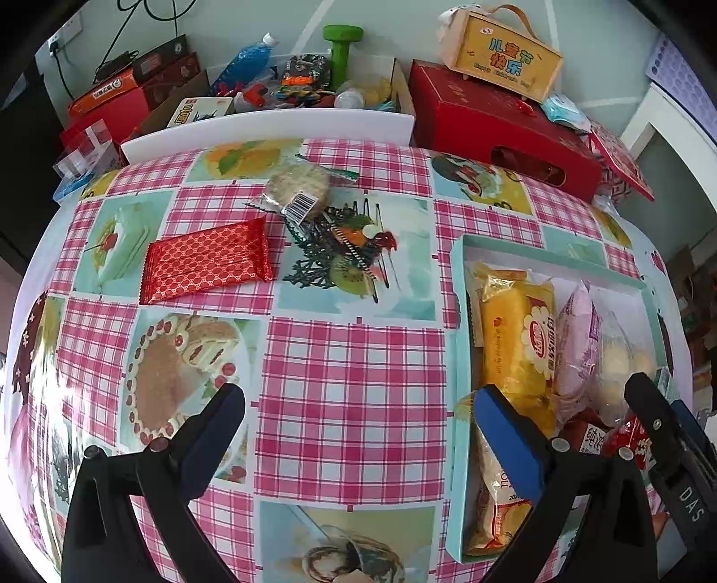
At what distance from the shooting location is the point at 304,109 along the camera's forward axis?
9.52 inches

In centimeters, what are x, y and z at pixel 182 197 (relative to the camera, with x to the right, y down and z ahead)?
(-17.0, -10.7, 21.2)

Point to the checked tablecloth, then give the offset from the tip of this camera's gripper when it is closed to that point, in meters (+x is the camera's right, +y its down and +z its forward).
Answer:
[349,386], offset (-0.005, 0.015, 0.043)

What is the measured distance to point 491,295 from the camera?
0.149 m

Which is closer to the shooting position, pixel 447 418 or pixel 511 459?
pixel 511 459

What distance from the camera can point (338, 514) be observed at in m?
0.138

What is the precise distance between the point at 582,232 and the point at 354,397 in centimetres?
32.1

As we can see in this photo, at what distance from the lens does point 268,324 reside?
7.23 inches

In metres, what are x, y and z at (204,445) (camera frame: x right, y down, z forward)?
(-0.049, 0.044, 0.070)

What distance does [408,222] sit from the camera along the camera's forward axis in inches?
8.82

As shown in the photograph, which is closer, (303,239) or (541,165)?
(303,239)

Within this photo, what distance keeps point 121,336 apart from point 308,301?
168mm

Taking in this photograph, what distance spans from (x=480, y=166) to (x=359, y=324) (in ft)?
0.757

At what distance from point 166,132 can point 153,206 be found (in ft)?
0.432

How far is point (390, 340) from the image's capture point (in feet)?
0.617

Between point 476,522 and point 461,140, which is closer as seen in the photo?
point 476,522

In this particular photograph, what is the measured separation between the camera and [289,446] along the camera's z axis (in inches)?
6.07

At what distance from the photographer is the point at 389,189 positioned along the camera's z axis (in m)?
0.232

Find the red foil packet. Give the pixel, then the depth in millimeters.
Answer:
(207, 260), 187 millimeters
